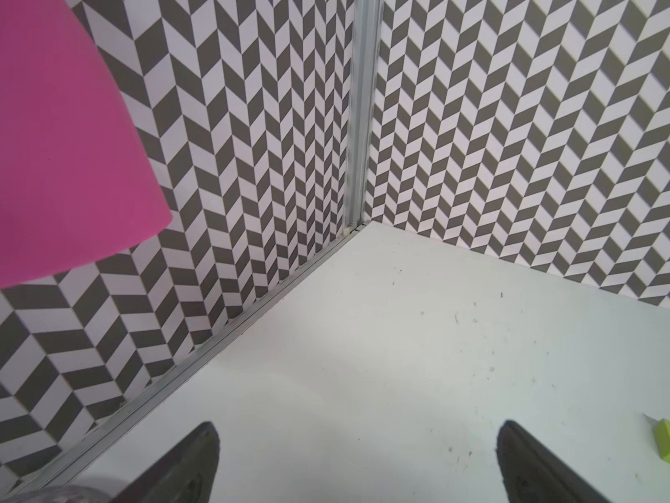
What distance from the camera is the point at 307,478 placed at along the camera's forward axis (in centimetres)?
18.5

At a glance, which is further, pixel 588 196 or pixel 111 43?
pixel 588 196

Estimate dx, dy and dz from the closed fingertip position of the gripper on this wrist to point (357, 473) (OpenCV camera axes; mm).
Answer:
(13, 90, 97)

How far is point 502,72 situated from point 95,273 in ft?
1.629

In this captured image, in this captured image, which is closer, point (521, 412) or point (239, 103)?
point (521, 412)

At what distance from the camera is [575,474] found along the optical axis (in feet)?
0.211

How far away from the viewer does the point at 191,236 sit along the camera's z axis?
28.2cm

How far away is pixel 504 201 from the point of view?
43.4 centimetres

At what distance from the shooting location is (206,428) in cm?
8.5

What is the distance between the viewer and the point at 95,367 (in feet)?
0.787

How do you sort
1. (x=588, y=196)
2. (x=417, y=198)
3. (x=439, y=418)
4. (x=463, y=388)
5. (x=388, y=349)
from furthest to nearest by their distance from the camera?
1. (x=417, y=198)
2. (x=588, y=196)
3. (x=388, y=349)
4. (x=463, y=388)
5. (x=439, y=418)

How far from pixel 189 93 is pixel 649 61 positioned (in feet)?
1.564

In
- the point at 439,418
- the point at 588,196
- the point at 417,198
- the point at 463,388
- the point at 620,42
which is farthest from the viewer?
the point at 417,198

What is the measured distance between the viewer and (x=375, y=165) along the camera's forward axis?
0.518 m

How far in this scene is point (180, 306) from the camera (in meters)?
0.294

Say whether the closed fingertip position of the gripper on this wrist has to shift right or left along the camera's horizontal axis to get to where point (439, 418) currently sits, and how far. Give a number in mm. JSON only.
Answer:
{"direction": "right", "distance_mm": 84}

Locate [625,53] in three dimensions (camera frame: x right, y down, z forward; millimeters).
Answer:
(325, -209, 316)

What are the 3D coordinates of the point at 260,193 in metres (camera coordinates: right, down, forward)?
(-0.089, -0.065, 0.349)

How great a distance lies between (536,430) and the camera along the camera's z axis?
22.0 cm

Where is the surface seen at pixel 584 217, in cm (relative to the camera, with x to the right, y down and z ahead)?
(35.4, -4.5, 39.0)

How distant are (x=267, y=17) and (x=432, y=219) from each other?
1.189ft

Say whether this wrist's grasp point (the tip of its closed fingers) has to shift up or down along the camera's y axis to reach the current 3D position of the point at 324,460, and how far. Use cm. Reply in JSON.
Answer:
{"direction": "down", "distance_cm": 8.6}

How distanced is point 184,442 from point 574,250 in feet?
1.714

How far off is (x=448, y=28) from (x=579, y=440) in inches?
18.11

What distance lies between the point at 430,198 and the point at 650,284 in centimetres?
32.4

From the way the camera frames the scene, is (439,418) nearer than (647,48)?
Yes

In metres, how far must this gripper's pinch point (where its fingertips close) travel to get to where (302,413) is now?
0.152
